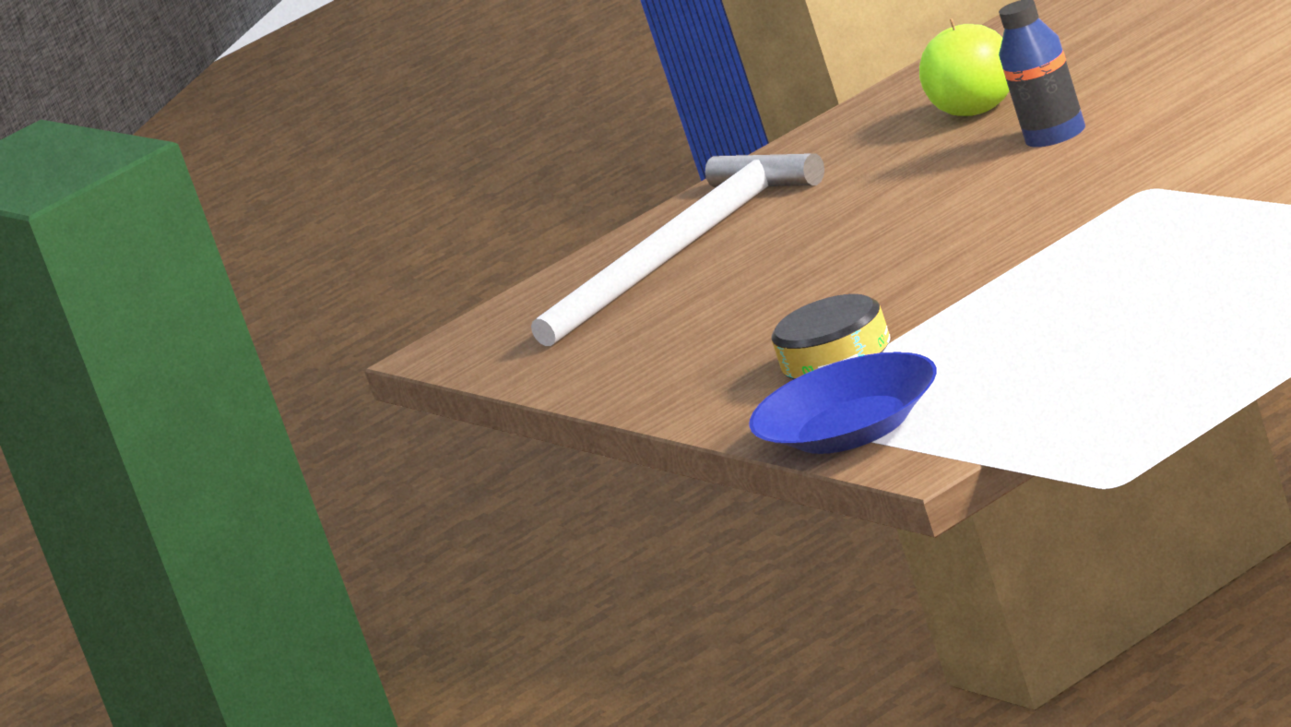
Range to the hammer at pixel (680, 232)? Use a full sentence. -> From the viewpoint of this photo, the hammer at pixel (680, 232) is 12.6ft away.
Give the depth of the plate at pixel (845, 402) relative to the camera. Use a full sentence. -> The depth of the plate at pixel (845, 402) is 11.3ft.
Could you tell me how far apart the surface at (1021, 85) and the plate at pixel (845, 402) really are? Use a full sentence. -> Between the surface at (1021, 85) and the plate at pixel (845, 402), the distance is 1.6ft.
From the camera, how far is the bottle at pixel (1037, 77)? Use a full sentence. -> Seen from the camera, the bottle at pixel (1037, 77) lies at a depth of 12.5ft.
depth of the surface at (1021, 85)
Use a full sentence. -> The surface at (1021, 85) appears at a camera distance of 12.5ft.
